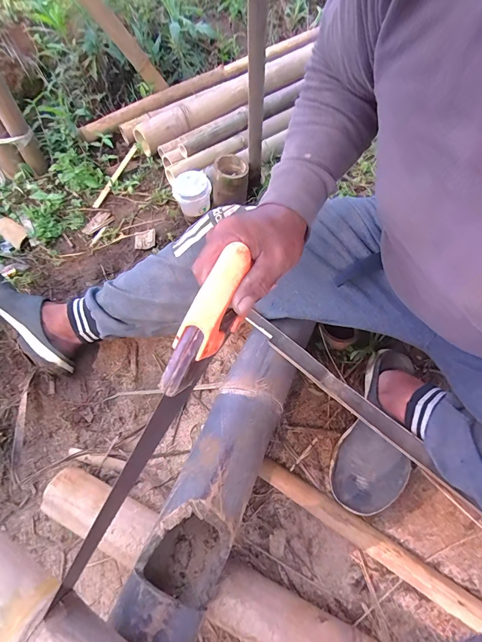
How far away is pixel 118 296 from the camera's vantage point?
599 mm

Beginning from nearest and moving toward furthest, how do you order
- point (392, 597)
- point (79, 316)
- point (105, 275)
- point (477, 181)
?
point (477, 181), point (392, 597), point (79, 316), point (105, 275)

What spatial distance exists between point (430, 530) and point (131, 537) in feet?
1.42

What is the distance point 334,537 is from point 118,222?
82.0cm

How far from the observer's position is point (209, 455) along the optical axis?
1.408 ft

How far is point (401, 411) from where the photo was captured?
0.48m

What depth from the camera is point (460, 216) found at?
0.22m

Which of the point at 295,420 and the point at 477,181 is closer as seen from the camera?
the point at 477,181

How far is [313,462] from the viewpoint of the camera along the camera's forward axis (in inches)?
21.78

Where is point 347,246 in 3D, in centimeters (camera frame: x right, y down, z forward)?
(15.1, -10.5, 47.2)

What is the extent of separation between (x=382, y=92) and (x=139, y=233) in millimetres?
689

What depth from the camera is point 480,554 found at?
48.0cm

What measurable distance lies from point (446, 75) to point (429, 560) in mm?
576

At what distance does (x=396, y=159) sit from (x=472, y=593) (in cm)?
56.4

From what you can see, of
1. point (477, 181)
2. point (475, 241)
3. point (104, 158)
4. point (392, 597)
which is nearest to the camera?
point (477, 181)

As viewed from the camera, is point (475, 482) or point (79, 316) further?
point (79, 316)

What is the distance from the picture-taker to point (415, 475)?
1.739 feet

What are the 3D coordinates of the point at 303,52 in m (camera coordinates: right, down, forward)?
(0.203, -0.867, 1.075)

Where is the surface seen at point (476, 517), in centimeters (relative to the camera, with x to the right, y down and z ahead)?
(35.6, 29.7, 50.3)

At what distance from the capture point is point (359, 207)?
495 mm

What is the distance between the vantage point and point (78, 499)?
0.48 meters

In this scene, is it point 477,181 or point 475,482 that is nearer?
point 477,181

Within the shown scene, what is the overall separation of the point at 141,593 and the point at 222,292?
1.103 ft
